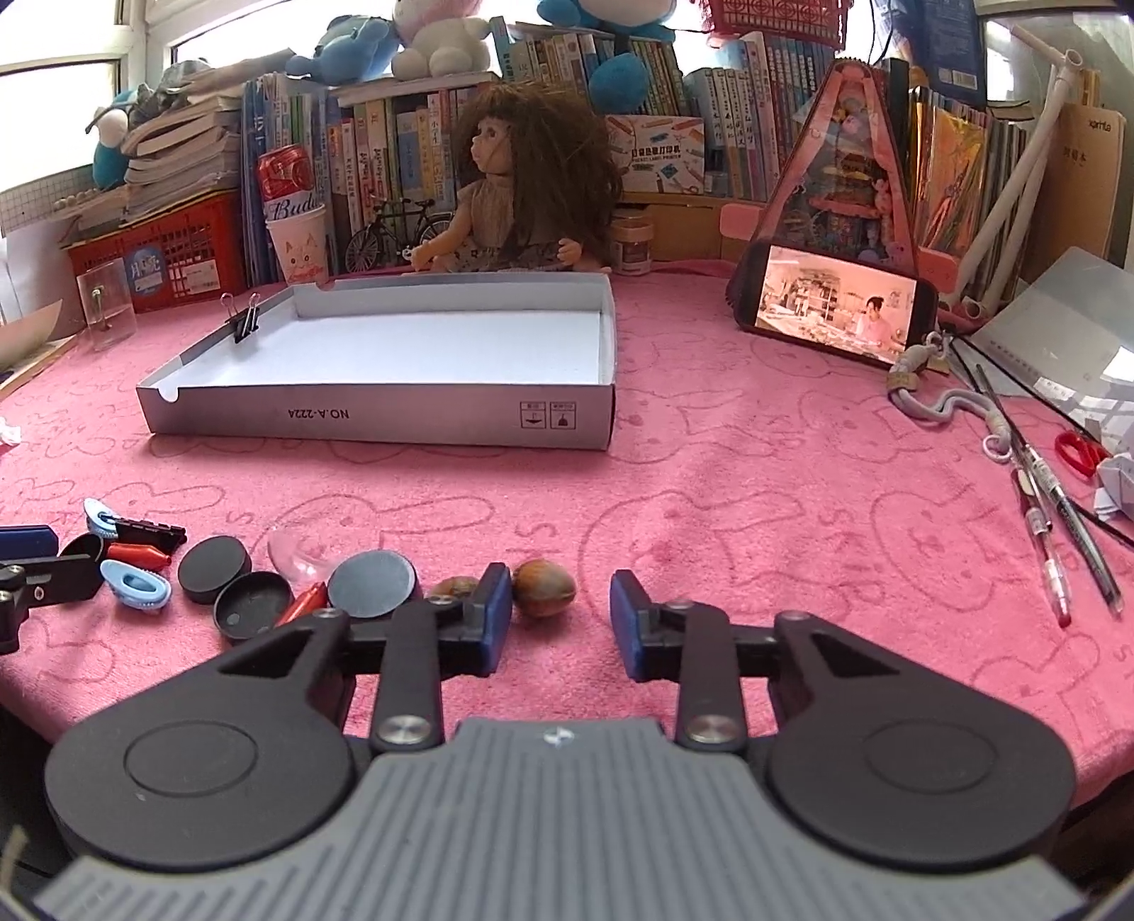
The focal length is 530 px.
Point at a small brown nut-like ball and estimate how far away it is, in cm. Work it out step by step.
Pixel: (541, 586)
Opposite edges: (544, 560), (544, 617)
Span in the image = 617 - 560 = 57 px
Physical span ≈ 1.8 cm
Distance from the camera = focal length × physical span / span in the image = 530 × 1.8 / 57 = 16.7 cm
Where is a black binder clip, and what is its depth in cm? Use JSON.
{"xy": [242, 321], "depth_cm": 36.9}
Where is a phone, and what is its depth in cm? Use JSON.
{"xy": [864, 312], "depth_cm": 36.3}
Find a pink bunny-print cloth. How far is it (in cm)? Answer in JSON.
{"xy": [762, 481], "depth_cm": 23.9}
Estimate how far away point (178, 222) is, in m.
0.549
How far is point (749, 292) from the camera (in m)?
0.410
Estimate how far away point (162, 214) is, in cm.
53.0
